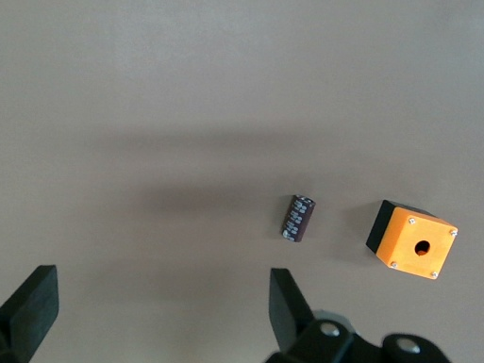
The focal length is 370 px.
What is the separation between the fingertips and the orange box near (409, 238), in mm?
435

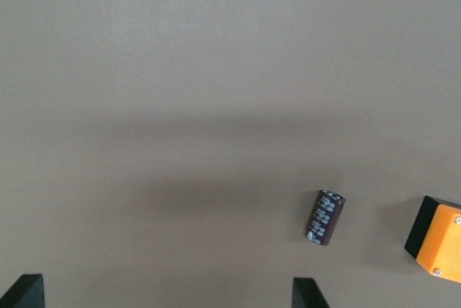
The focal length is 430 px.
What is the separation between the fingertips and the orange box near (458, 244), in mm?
438

